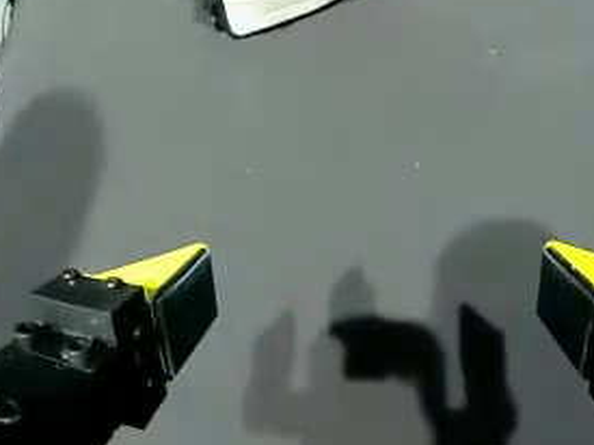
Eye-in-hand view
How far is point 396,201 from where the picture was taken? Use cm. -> That's 24.6 cm.
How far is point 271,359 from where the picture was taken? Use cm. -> That's 24.7 cm.
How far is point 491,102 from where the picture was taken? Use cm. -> That's 24.2 cm.
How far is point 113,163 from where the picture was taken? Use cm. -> That's 30.1 cm.
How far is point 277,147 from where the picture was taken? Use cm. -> That's 27.2 cm.
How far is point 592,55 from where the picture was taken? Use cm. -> That's 22.9 cm.
